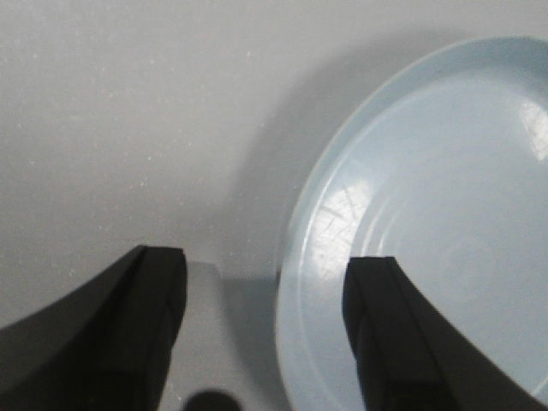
<question>distance camera pixel (443, 78)
Report lengths in millimeters.</question>
<answer>Approx. 170 mm</answer>
<question>Distance, pixel (422, 143) to pixel (205, 112) in millimeters?</question>
<answer>Approx. 89 mm</answer>
<question>For this image, determine the depth of pixel (418, 229). Report lengths in millimeters.</question>
<answer>Approx. 176 mm</answer>
<question>What's the range from the camera to pixel (80, 230) in millimeters?</question>
<answer>Approx. 144 mm</answer>
<question>What's the length of the vector from pixel (443, 78) to pixel (297, 350) in millimeters?</question>
<answer>Approx. 123 mm</answer>
<question>I'd like the distance from the camera to pixel (297, 350). Report lengths in millimeters.</question>
<answer>Approx. 165 mm</answer>
<question>Please verify whether the lens is less than 70 mm from pixel (209, 101). True or false?</question>
<answer>False</answer>
<question>Quick one: depth of pixel (422, 143) in millimeters?</question>
<answer>Approx. 173 mm</answer>
